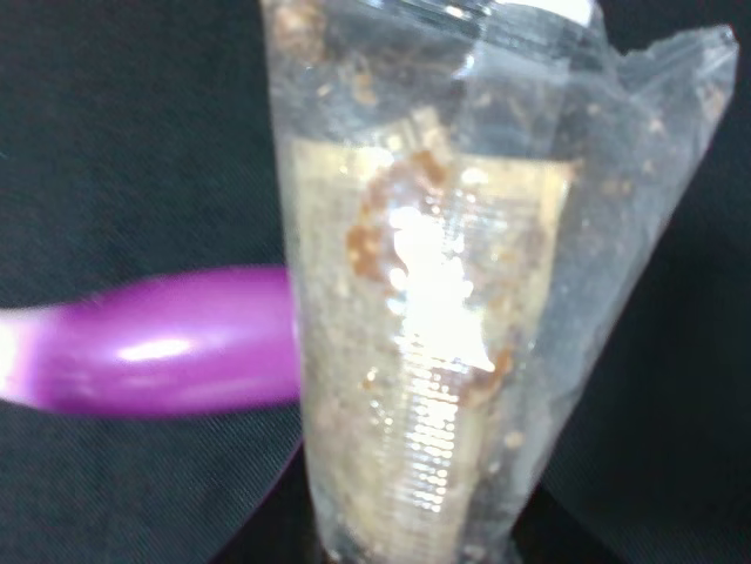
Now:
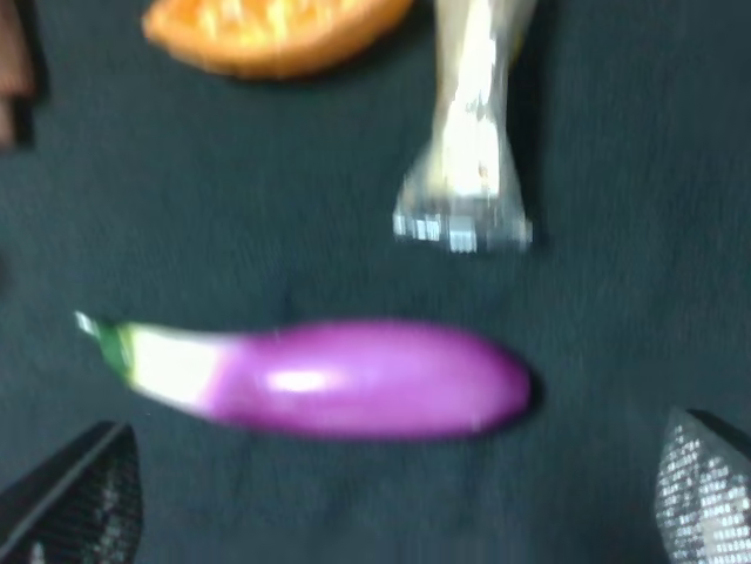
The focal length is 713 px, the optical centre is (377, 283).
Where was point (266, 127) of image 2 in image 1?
[56, 38]
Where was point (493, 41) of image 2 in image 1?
out of view
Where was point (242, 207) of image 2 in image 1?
[40, 142]
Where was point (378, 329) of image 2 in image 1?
[219, 275]
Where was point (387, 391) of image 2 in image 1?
[237, 348]
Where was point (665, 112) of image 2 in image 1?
out of view
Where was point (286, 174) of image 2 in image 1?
[90, 96]
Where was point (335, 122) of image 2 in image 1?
[140, 25]
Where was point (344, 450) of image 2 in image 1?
[209, 416]
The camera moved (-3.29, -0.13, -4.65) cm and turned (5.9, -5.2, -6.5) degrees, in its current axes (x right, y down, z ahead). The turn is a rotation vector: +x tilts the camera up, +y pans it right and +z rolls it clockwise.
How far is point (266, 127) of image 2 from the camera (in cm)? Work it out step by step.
In image 1: (56, 38)
Lens distortion: small
With the camera's turn undone = (56, 38) rotated by (-5.9, 5.2, 6.5) degrees = (163, 95)
Disparity in x = 163 − 266 = -103 px
Pixels from centre = 163 − 377 = -214 px
Depth = (focal length × move right − pixels from centre × move ahead) / disparity = (713 × (-3.29) − (-214) × (-4.65)) / (-103) = (-2345.77 − 995.1) / (-103) = -3340.87 / (-103) = 32.4 cm
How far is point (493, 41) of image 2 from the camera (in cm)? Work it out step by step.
In image 1: out of view, so can't triangulate
Estimated depth ≈ 28.0 cm
